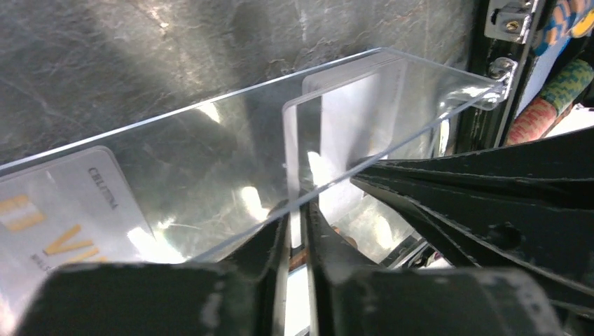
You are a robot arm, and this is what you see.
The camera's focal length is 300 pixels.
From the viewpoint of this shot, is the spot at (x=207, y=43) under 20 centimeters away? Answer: yep
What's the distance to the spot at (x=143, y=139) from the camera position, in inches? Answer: 4.2 inches
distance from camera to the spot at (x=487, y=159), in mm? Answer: 111 millimeters
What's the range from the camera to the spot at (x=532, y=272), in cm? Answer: 8.6 centimeters
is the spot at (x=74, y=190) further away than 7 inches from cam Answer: nope
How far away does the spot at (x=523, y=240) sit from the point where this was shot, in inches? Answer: 3.5 inches
